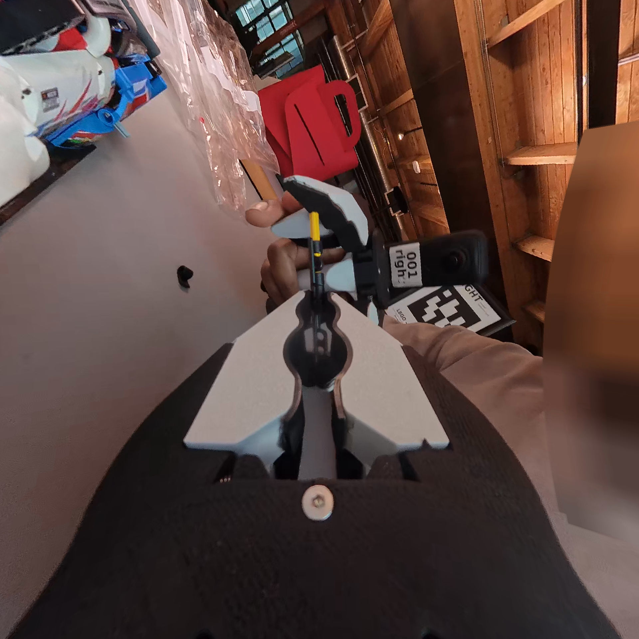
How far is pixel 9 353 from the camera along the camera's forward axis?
0.284ft

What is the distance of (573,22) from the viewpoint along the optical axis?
2.329 metres

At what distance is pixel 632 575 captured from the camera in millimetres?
186

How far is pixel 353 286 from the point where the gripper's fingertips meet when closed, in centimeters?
8.0

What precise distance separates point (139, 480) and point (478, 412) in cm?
8.3

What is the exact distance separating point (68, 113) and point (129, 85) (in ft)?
0.197

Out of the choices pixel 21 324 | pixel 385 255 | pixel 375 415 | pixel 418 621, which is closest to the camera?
pixel 418 621

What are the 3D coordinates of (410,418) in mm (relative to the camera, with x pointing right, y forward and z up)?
(24, 70, -26)

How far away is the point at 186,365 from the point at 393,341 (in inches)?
4.82

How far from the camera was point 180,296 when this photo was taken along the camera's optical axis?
0.592ft

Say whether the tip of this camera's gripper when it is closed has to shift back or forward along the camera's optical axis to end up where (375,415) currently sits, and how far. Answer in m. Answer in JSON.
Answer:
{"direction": "back", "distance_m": 0.082}

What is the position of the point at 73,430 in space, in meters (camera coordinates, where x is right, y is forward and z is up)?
(-0.086, 0.093, -0.039)

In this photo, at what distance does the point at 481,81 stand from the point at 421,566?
4541 millimetres

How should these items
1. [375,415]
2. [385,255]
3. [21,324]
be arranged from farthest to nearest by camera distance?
[385,255] > [21,324] > [375,415]

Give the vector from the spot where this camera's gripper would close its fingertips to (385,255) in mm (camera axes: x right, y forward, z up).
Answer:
(63, 103, 46)

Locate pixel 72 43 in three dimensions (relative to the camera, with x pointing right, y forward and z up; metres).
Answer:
(-0.102, 0.111, 0.114)

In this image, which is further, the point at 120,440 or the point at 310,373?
the point at 310,373

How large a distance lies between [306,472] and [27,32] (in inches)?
10.84

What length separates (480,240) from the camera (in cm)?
20.9

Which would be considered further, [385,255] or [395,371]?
[385,255]

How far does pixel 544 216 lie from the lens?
11.770 ft

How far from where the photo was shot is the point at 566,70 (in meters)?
2.548

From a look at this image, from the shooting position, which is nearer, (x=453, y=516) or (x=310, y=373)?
(x=453, y=516)

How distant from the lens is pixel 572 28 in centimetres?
235.6

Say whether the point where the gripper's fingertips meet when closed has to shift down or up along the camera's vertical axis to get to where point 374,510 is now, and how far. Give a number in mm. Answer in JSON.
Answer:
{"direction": "down", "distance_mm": 49}

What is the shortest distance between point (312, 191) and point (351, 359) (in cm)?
8.6

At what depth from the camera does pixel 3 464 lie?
0.075 metres
